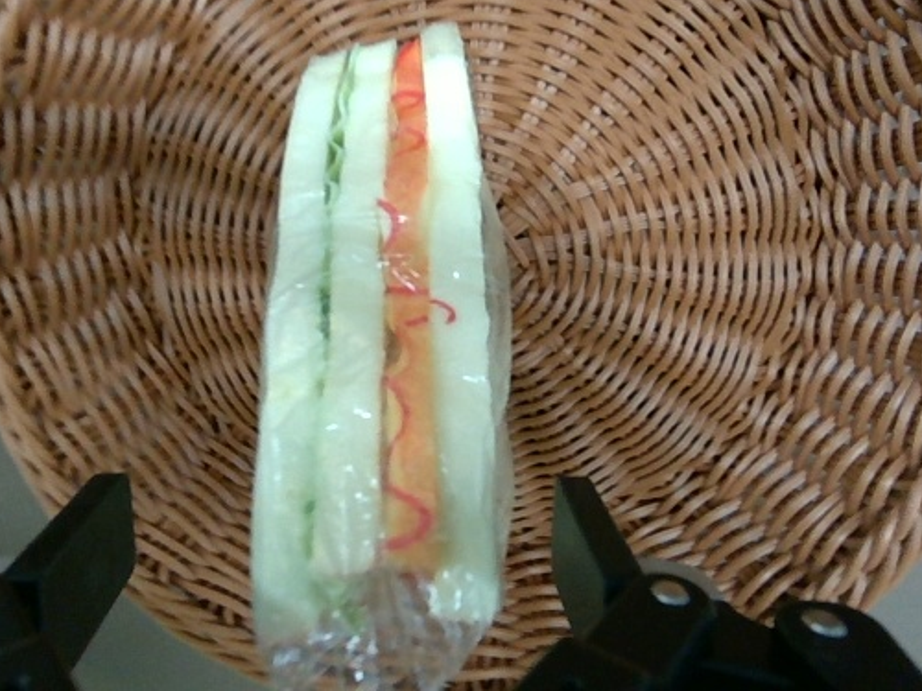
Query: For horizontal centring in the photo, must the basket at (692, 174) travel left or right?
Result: Left.
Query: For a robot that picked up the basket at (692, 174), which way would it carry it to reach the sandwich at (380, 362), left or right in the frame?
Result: Left.
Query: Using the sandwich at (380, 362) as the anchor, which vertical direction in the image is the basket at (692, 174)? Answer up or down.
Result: Up.
